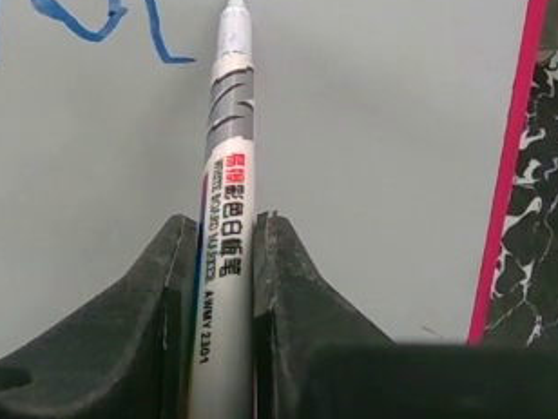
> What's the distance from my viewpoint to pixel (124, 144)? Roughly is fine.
9 in
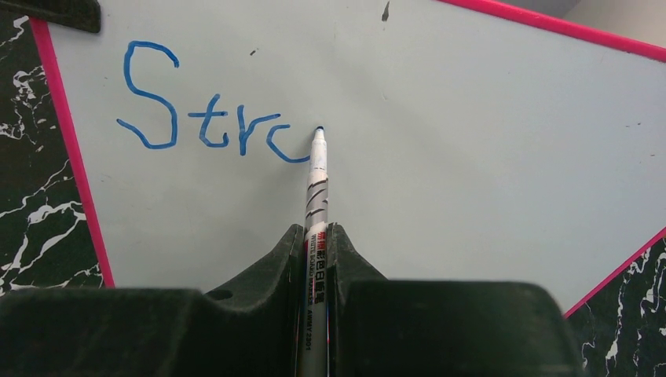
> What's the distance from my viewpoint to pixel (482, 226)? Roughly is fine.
10 in
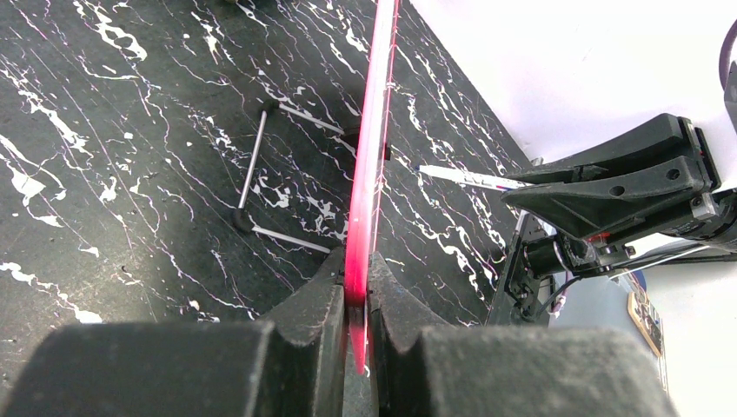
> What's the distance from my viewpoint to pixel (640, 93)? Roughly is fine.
26 in
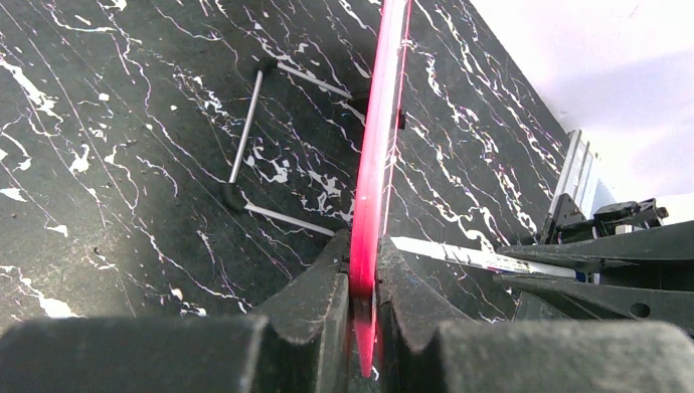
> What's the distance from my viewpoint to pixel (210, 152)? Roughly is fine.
14 in
